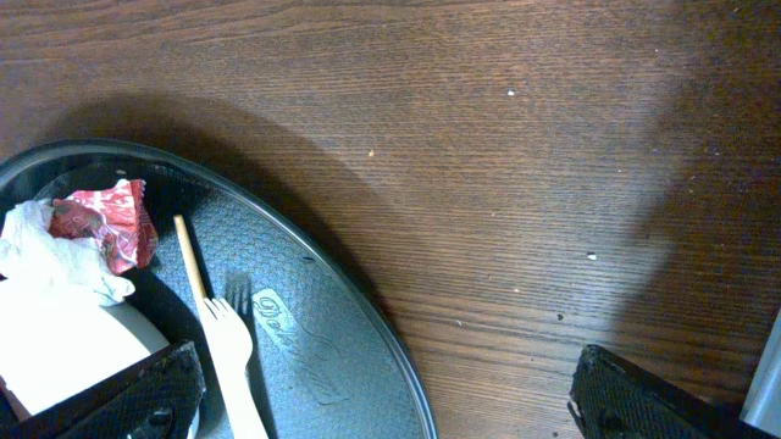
From where the picture was taken, the white tissue located at x=50, y=266 is about 23.9cm away.
To line the gripper up with the white tissue located at x=50, y=266, it needs to move 20.6cm to the left.
